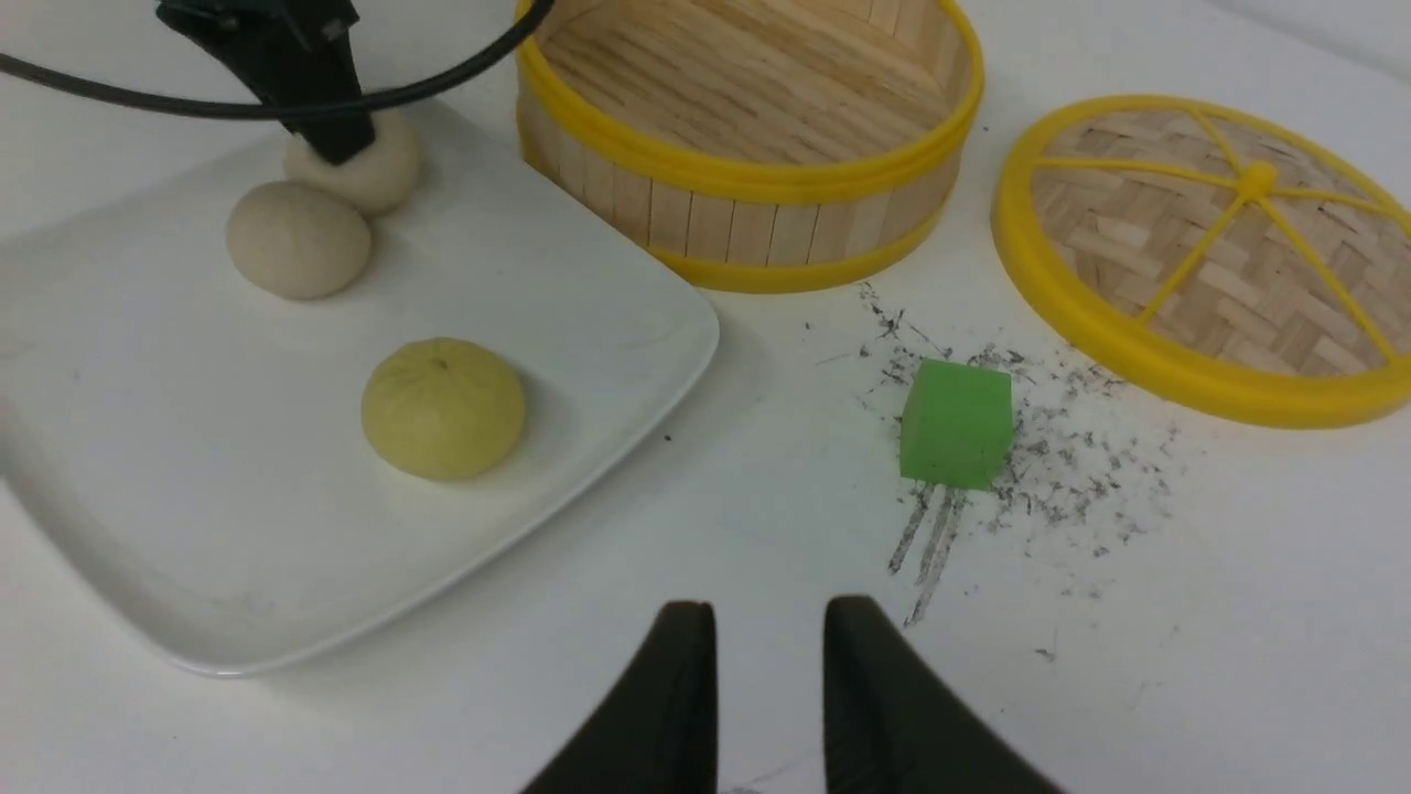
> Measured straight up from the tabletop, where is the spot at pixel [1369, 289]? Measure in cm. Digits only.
2.8
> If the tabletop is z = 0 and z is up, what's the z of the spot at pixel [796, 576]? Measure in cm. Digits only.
0.0
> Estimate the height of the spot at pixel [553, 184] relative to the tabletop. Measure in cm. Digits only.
2.1
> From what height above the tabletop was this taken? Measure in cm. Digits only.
30.9
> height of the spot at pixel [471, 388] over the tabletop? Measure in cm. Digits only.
4.0
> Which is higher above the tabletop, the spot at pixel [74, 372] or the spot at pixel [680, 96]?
spot at pixel [680, 96]
